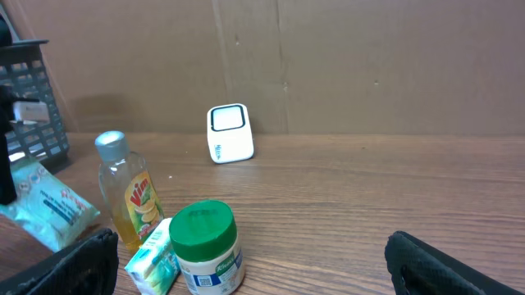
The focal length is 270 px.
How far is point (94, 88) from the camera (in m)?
0.80
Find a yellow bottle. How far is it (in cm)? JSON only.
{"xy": [125, 180], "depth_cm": 30.3}
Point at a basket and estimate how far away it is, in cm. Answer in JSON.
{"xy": [37, 140], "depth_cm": 56.0}
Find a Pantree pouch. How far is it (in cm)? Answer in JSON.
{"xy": [50, 211], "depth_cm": 33.4}
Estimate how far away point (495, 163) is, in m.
0.44
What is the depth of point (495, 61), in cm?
47.0
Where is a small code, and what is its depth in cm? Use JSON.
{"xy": [189, 278], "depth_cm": 26.7}
